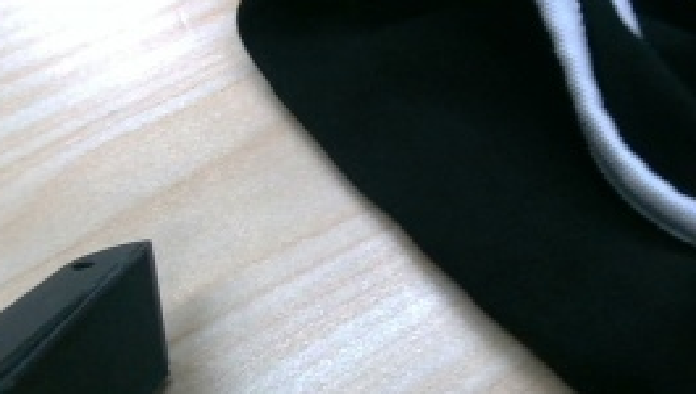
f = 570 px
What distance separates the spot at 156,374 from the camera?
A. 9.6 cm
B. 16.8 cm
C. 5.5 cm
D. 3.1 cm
A.
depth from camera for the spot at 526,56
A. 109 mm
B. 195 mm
A.
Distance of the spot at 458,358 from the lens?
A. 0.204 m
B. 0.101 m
B.
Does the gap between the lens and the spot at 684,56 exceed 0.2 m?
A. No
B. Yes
A.
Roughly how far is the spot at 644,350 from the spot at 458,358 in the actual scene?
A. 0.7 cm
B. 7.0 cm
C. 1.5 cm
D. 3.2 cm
D.
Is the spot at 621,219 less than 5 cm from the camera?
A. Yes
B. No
B.
